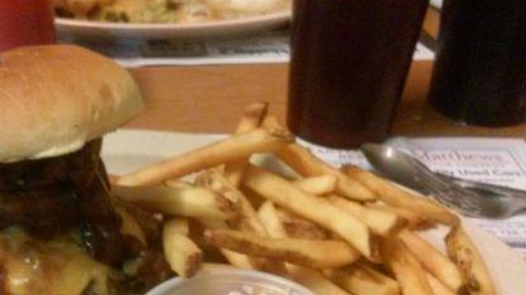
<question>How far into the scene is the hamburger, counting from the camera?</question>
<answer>46.1 cm</answer>
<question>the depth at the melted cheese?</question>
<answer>45.4 cm</answer>
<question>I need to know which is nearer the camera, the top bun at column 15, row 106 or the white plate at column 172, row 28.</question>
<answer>the top bun</answer>
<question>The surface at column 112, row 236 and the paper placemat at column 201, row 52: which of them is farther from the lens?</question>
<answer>the paper placemat at column 201, row 52</answer>
